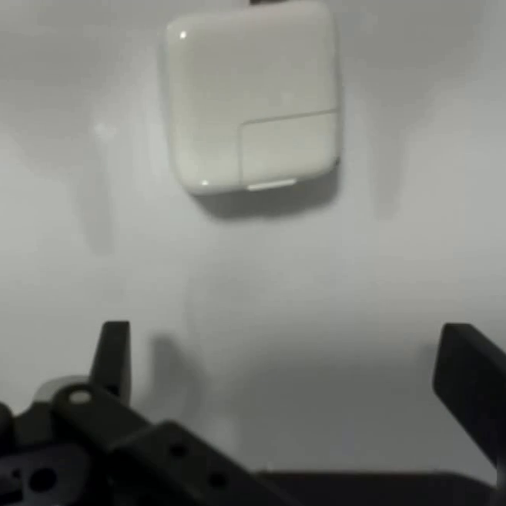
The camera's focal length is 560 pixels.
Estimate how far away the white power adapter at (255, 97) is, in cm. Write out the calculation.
Real size: about 4.7 cm
Edges: (163, 108), (341, 88)
Size in the image = sqrt((341 - 163)^2 + (108 - 88)^2) = 179 px
Depth = focal length * real size / size in the image = 560 * 4.7 / 179 = 14.7 cm
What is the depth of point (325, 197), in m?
0.187
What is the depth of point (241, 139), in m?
0.148
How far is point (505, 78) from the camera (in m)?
0.181
